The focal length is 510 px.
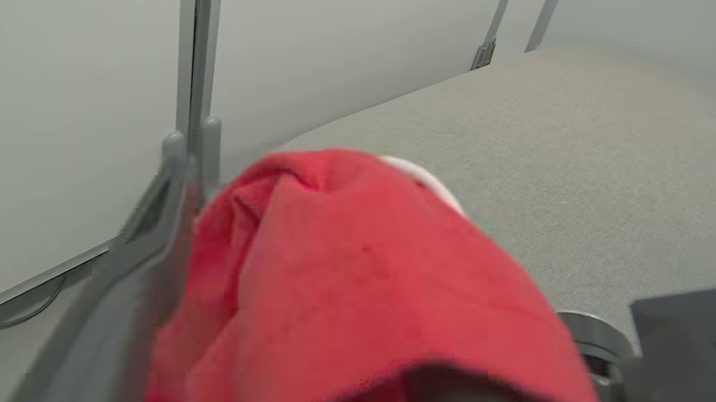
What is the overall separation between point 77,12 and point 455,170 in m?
0.470

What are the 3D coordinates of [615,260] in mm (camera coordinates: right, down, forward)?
(241, 54, 521)

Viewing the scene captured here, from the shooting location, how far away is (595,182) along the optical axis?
0.630m

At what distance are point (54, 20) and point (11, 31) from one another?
4.8 cm

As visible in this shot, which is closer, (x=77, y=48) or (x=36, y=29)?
(x=36, y=29)

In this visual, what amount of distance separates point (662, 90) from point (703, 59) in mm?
337

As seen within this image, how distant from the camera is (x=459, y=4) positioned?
49.58 inches

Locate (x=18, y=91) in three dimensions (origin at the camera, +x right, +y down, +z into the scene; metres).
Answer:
(-0.386, -0.122, 0.516)

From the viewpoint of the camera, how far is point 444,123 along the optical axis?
0.685 m

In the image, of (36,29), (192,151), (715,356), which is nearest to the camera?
(715,356)

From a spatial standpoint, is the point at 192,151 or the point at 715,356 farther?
the point at 192,151

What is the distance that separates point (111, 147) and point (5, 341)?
319mm

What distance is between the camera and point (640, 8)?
4.129 feet

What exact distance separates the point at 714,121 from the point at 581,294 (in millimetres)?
626

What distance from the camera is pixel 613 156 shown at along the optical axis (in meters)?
0.701

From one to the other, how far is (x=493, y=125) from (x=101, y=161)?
0.543 meters

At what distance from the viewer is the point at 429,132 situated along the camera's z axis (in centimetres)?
65.8

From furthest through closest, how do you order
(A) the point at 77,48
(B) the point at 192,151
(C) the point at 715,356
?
(B) the point at 192,151
(A) the point at 77,48
(C) the point at 715,356

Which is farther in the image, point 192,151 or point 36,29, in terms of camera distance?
point 192,151

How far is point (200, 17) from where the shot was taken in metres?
0.671

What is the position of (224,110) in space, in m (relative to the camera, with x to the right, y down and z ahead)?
(-0.223, -0.150, 0.814)

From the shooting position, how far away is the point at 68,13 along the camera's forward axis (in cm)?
51.6

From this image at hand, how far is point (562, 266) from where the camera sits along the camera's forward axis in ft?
1.643
